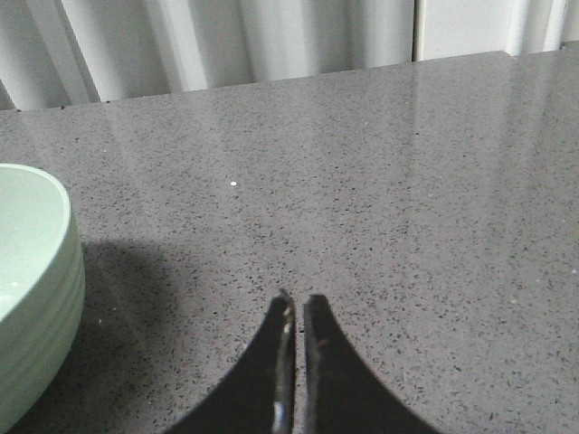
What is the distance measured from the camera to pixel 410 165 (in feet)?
1.35

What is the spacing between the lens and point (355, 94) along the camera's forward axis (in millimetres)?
556

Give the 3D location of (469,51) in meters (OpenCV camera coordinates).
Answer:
(0.238, -0.211, 0.603)

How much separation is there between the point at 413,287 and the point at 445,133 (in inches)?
8.48

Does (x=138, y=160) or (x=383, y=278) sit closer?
(x=383, y=278)

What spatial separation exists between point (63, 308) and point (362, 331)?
16.3 centimetres

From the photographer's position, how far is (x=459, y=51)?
1.979ft

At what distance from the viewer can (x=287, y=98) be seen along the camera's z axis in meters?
0.57

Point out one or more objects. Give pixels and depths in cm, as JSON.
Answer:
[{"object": "bowl", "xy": [32, 299], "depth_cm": 19.1}]

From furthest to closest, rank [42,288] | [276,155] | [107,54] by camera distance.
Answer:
1. [107,54]
2. [276,155]
3. [42,288]

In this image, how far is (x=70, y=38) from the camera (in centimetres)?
60.7

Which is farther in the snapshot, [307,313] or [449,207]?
[449,207]

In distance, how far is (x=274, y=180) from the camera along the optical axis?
0.42 meters

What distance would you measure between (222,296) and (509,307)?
183 mm

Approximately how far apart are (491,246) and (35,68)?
2.086ft

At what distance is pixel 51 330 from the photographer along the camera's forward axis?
207 mm

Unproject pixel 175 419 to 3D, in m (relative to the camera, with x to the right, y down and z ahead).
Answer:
(-0.062, 0.113, 0.237)

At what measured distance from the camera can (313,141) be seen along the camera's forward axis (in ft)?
1.54
